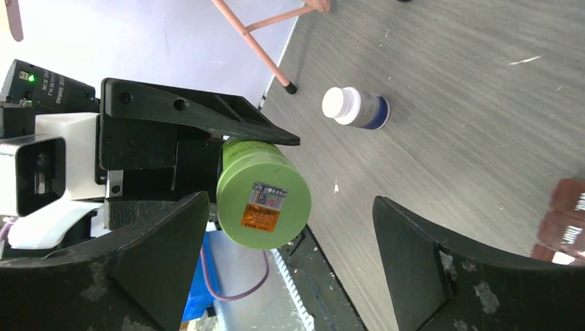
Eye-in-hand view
Q: Does reaching the white bottle at <358, 108> mean moving the hand left or right?
A: Right
Q: Along the approach direction, how far is the white bottle at <358, 108> past the fingertips? A rough figure will do.
A: 216 millimeters
